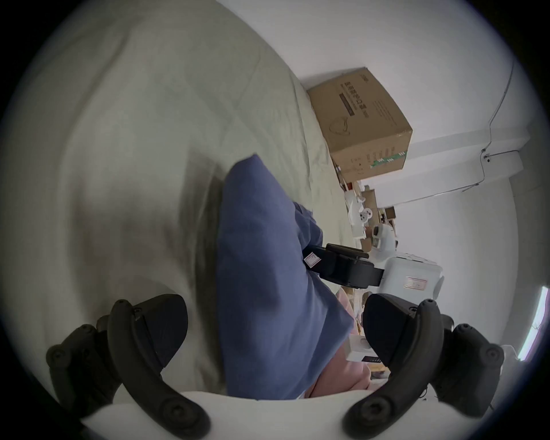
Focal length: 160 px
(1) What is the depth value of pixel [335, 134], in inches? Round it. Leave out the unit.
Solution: 31
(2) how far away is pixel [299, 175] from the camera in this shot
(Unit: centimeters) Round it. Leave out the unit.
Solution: 31
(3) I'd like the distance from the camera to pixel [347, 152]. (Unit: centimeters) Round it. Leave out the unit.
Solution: 78
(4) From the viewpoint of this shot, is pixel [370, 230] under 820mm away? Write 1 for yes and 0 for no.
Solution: 0
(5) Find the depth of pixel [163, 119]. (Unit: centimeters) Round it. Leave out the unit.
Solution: 10
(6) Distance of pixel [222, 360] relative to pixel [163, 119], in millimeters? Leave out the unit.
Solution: 203
